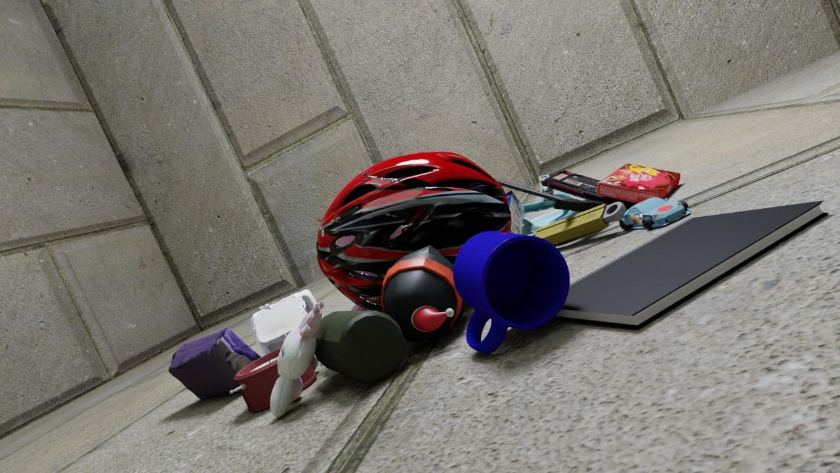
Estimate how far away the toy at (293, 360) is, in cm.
65.8
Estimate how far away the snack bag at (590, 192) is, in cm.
95.7
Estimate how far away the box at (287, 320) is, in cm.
93.5
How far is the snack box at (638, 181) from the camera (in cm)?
92.8
